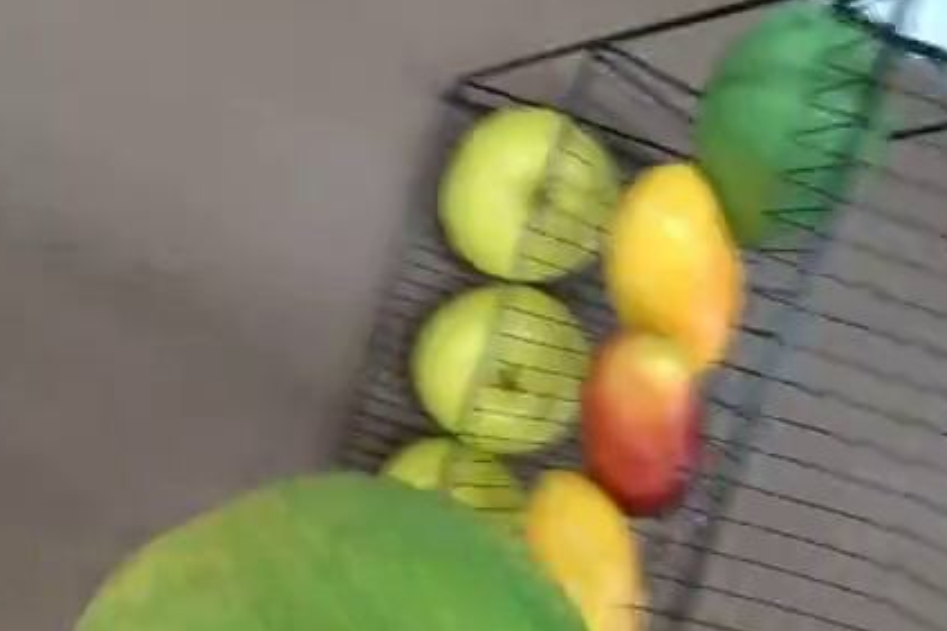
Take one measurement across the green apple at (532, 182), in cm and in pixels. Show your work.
Actual size ≈ 10.6 cm
Edge pixels: (498, 275), (559, 113)
Apparent size = √((559 - 498)² + (275 - 113)²) = 173 px
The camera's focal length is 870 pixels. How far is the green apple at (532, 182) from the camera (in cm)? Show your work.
Distance from the camera = focal length × actual size / apparent size = 870 × 10.6 / 173 = 53.3 cm
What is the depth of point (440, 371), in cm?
55.1
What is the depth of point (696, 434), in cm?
44.0
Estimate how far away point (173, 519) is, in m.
0.635
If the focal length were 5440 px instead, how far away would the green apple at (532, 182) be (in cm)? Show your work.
Distance from the camera = focal length × actual size / apparent size = 5440 × 10.6 / 173 = 333.3 cm
